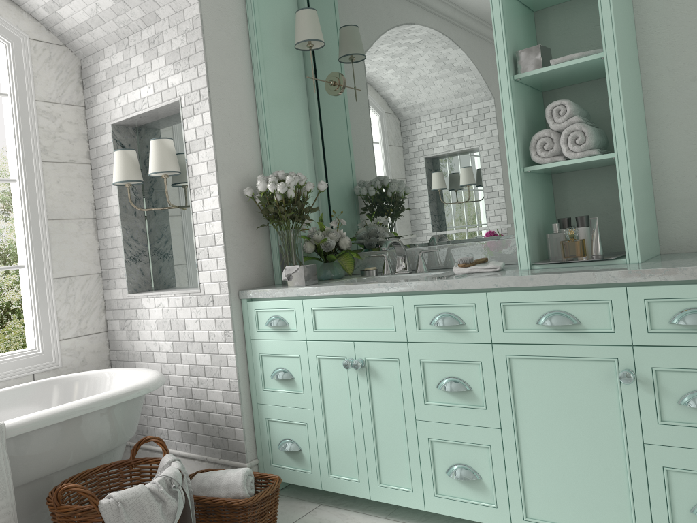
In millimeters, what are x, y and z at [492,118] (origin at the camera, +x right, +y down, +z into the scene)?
(758, -621, 3174)

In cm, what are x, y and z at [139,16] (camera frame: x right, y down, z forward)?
(-123, -128, 353)

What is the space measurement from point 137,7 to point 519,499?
3219 mm

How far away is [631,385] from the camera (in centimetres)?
217

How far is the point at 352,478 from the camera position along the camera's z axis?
2.95 m

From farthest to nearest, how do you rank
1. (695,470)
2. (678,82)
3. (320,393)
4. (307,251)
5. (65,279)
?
(65,279), (307,251), (320,393), (678,82), (695,470)

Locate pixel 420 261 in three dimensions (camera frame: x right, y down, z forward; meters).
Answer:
(0.39, 0.13, 3.25)

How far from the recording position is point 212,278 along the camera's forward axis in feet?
11.0

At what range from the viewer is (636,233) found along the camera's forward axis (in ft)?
7.84

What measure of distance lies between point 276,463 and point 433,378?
1.14 metres

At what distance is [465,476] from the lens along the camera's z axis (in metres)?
2.55

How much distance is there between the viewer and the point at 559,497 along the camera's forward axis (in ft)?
7.71

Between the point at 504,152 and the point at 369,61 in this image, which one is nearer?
the point at 504,152

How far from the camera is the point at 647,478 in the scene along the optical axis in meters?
2.16

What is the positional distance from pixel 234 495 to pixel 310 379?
0.65 metres

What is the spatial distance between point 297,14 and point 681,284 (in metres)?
2.54

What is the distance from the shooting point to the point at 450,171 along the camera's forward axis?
131 inches

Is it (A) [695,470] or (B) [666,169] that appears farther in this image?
(B) [666,169]

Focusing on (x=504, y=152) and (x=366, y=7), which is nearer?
(x=504, y=152)

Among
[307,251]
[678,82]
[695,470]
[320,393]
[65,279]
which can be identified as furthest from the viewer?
[65,279]

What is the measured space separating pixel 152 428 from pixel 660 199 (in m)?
3.14

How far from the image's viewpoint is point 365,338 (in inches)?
112

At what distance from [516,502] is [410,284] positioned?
983 millimetres
